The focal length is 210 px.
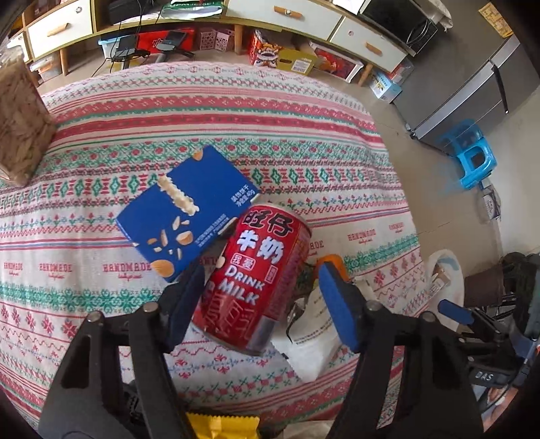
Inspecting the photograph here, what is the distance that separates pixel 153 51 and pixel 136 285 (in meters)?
0.874

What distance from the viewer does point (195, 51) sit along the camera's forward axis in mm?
690

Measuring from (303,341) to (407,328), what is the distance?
84mm

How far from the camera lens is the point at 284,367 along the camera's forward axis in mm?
129

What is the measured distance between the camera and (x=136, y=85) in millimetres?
171

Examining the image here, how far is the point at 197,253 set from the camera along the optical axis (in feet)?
0.399

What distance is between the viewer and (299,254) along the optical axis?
0.116 meters

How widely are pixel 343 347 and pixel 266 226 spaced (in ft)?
0.445

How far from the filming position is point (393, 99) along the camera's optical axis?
1027mm

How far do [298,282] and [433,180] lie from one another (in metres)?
1.268

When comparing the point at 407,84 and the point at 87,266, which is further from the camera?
the point at 407,84

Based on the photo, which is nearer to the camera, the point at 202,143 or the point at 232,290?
the point at 232,290

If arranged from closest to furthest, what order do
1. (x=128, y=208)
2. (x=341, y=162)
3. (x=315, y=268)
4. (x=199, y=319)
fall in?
(x=199, y=319) → (x=128, y=208) → (x=315, y=268) → (x=341, y=162)

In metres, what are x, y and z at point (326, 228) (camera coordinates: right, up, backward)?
(0.059, -0.014, -0.180)

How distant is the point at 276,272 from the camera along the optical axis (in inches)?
4.12

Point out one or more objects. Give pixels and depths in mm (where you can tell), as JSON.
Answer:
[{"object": "white crumpled wrapper", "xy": [314, 334], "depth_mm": 123}, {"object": "orange scrap", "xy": [333, 259]}, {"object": "blue snack box", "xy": [184, 213], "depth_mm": 127}, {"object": "red milk can", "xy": [258, 280], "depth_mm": 101}, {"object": "patterned tablecloth", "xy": [209, 111], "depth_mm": 187}]

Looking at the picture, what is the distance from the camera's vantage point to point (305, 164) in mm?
199

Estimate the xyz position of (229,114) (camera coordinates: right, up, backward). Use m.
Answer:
(-0.032, 0.099, -0.193)
